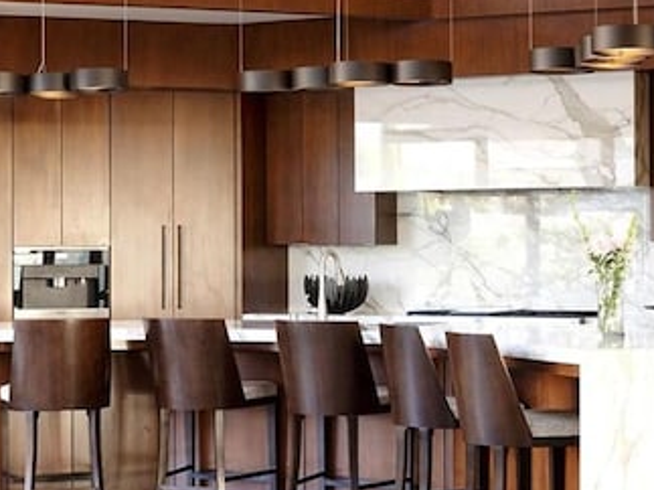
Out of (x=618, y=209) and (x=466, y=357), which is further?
(x=618, y=209)

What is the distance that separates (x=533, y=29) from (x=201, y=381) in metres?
3.34

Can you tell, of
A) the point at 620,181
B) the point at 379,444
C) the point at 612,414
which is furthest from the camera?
the point at 620,181

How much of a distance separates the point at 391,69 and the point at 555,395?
5.98ft

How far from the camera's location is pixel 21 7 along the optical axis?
394 inches

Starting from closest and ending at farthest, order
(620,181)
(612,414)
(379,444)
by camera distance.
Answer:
(612,414) → (379,444) → (620,181)

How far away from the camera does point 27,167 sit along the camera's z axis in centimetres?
1042

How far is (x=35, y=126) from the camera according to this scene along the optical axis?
10.5 m

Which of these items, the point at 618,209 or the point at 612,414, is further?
the point at 618,209

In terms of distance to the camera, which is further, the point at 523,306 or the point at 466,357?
the point at 523,306

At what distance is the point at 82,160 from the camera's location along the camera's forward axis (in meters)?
10.5

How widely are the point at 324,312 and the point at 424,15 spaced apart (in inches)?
74.7

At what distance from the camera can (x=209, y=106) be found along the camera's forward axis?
10.8 metres

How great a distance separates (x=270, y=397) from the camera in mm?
8029

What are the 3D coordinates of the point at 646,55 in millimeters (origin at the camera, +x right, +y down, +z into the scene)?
(1277, -756, 7060)

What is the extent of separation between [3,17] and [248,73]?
2.36m

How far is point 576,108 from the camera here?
997cm

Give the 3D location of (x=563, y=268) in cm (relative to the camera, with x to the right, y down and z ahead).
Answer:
(141, 14, 1051)

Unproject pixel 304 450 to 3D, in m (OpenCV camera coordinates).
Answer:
(-0.10, 0.96, 8.22)

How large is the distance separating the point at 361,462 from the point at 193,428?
82cm

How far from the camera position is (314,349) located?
7528 mm

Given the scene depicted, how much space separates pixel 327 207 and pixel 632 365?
481 centimetres

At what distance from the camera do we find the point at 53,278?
10463mm
